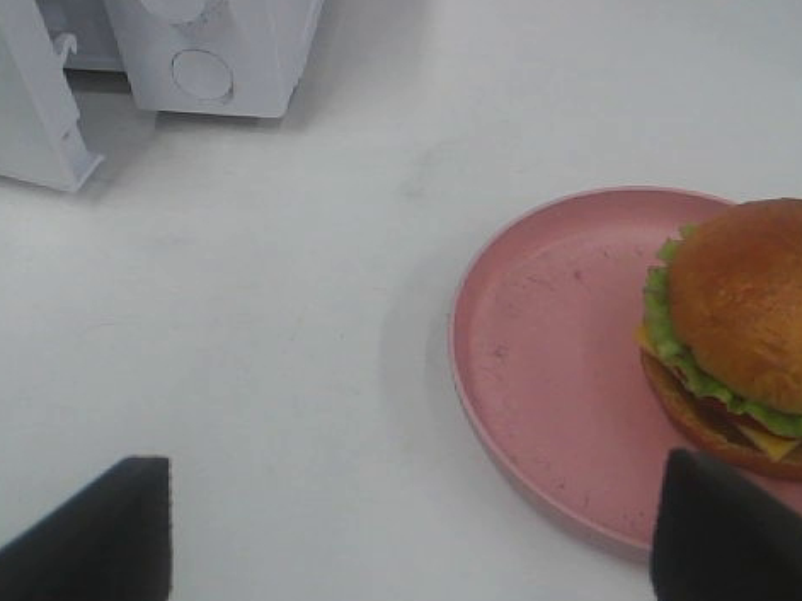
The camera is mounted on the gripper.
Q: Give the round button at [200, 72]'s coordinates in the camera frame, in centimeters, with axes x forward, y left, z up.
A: (49.9, 12.5, 13.1)
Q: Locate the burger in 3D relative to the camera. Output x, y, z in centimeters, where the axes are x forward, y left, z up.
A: (31.7, -14.0, -1.3)
